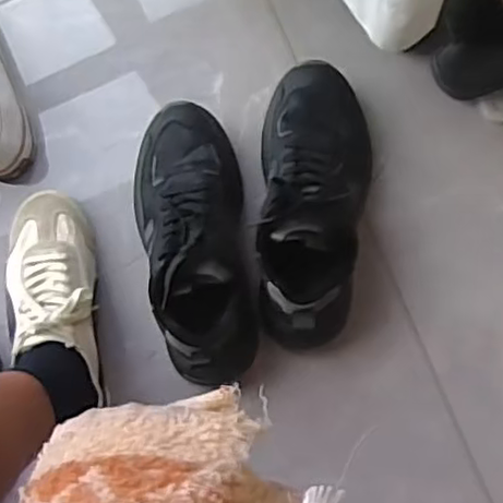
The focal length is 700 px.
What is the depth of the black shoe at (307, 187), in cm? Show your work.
Edge pixels: (322, 60), (305, 349)
Actual size across the view ≈ 30.5 cm
Apparent size = √((322 − 305)² + (349 − 60)²) = 289 px
Distance = focal length × actual size ÷ apparent size = 700 × 30.5 ÷ 289 = 73.9 cm
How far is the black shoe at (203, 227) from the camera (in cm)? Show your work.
Edge pixels: (177, 101), (210, 387)
Actual size across the view ≈ 30.5 cm
Apparent size = √((210 − 177)² + (387 − 101)²) = 288 px
Distance = focal length × actual size ÷ apparent size = 700 × 30.5 ÷ 288 = 74.1 cm
